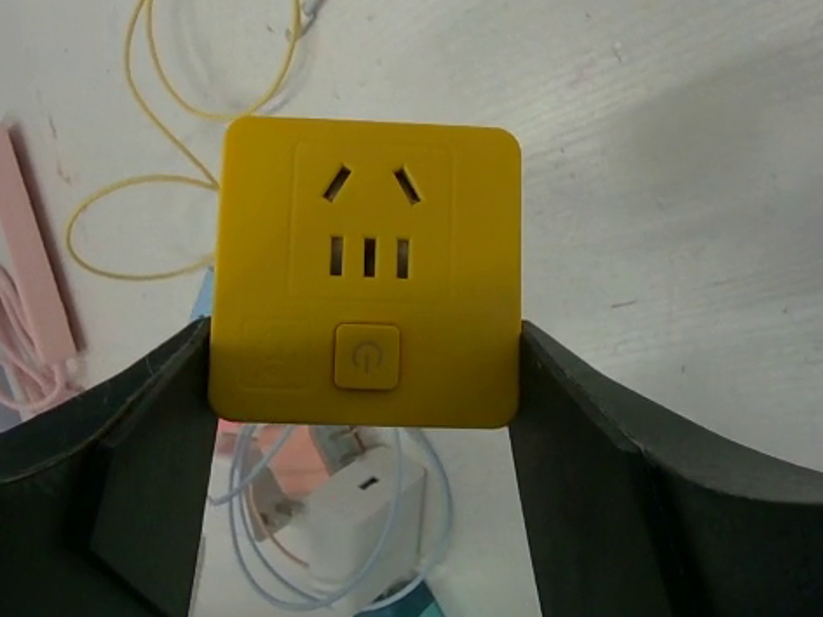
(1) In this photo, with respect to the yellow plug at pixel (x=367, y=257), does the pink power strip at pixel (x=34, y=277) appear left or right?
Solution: left
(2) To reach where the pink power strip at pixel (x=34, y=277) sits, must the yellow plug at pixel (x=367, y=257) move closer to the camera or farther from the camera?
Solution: farther
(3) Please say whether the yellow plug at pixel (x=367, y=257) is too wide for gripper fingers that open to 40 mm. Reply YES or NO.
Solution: YES.
